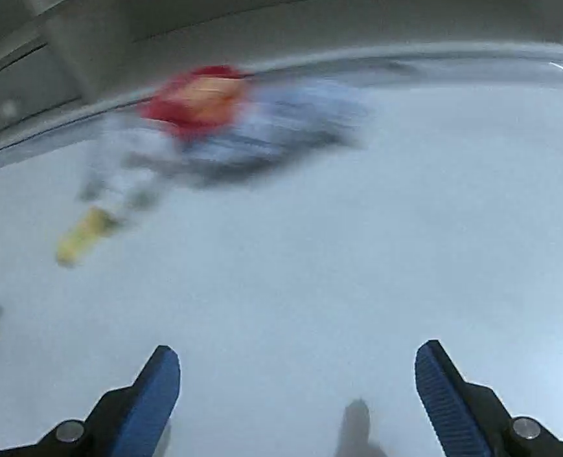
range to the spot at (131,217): 26 centimeters
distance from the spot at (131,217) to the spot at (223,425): 15 centimeters
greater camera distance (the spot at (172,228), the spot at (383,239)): The spot at (172,228)
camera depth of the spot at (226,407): 16 centimeters
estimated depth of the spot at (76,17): 35 centimeters
